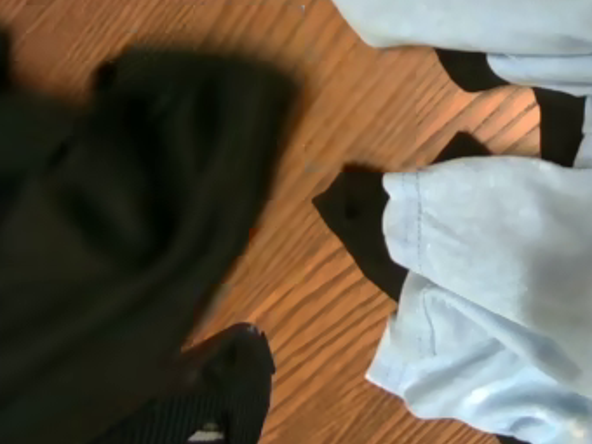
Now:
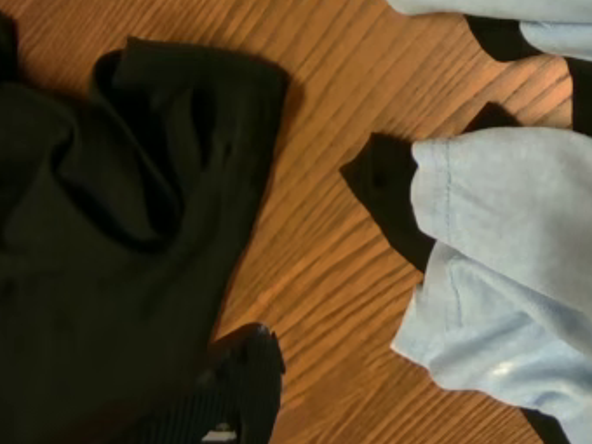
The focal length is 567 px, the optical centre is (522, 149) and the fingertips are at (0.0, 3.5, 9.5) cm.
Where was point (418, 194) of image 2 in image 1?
[390, 224]
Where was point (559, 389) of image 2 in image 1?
[534, 414]
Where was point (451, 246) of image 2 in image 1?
[423, 275]
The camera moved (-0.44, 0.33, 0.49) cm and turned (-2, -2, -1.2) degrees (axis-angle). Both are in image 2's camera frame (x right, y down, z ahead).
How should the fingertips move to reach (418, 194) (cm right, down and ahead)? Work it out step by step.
In image 1: (390, 224)
Lens distortion: small
Corrected for the turn = (390, 224) rotated by (2, 2, 1.2) degrees = (410, 201)
Parallax in x = 410 − 418 = -8 px, too small to triangulate
Depth by eye ≈ 22.0 cm
Right of the camera = (x − centre x) × depth / focal length = (418 − 522) × 22.0 / 567 = -4.0 cm
Down from the camera = (y − centre y) × depth / focal length = (194 − 149) × 22.0 / 567 = 1.7 cm
From the fingertips = (right, down, depth) − fingertips = (-4.0, 1.7, 22.0) − (0.0, 3.5, 9.5) = (-4.0, -1.8, 12.5) cm
Between the fingers? no
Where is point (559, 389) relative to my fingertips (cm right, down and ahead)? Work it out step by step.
In image 1: (534, 414)
Lens distortion: small
Corrected for the turn = (534, 414) rotated by (2, 2, 1.2) degrees = (548, 391)
Parallax in x = 548 − 559 = -11 px
Pixels from centre = 548 − 522 = 26 px
Depth = (focal length × move right − pixels from centre × move ahead) / parallax = (567 × (-0.44) − 26 × 0.49) / (-11) = (-249.48 − 12.74) / (-11) = -262.22 / (-11) = 23.8 cm
Right of the camera = (x − centre x) × depth / focal length = (559 − 522) × 23.8 / 567 = 1.6 cm
Down from the camera = (y − centre y) × depth / focal length = (389 − 149) × 23.8 / 567 = 10.1 cm
From the fingertips = (right, down, depth) − fingertips = (1.6, 10.1, 23.8) − (0.0, 3.5, 9.5) = (1.6, 6.6, 14.3) cm
Between the fingers? no
